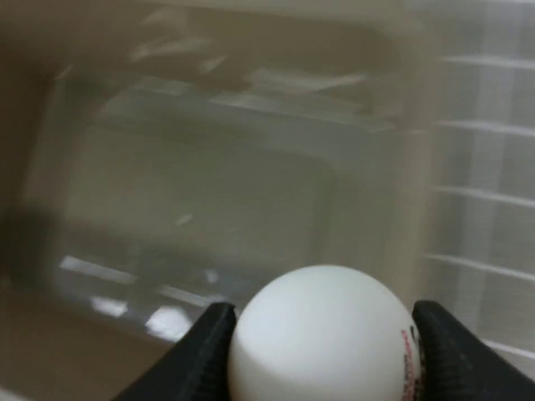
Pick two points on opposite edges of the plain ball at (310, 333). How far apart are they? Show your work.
Real span ≈ 3.6 cm
Edge pixels: (234, 333), (417, 333)
Span in pixels = 417 - 234 = 183 px
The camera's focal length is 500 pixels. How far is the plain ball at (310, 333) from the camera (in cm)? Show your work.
Depth = focal length × real span / span in pixels = 500 × 3.6 / 183 = 9.8 cm
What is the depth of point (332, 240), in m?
0.30
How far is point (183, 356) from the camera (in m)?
0.09
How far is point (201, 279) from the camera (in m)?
0.32
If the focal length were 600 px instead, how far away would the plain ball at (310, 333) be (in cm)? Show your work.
Depth = focal length × real span / span in pixels = 600 × 3.6 / 183 = 11.8 cm
